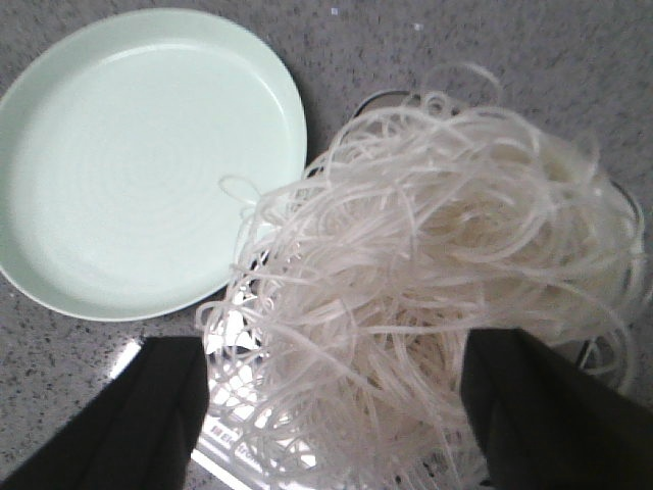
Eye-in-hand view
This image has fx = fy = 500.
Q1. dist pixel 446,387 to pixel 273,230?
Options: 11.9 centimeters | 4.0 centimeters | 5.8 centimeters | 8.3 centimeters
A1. 11.9 centimeters

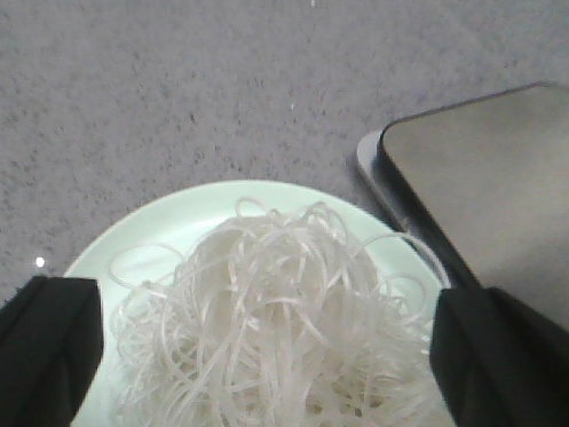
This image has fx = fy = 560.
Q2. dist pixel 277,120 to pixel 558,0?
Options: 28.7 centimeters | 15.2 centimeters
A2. 28.7 centimeters

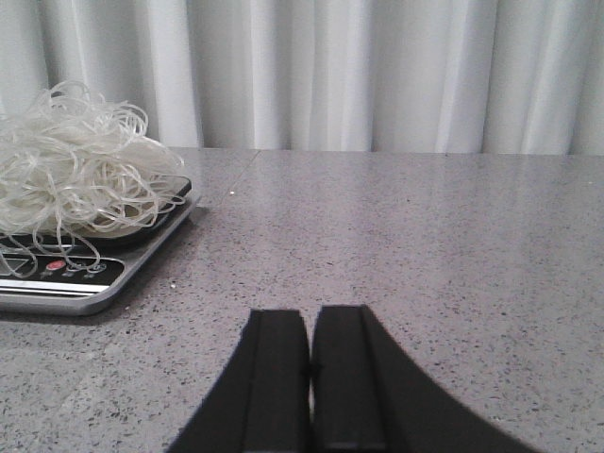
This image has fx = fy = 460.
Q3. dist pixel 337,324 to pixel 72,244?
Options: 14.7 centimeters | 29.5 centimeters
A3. 29.5 centimeters

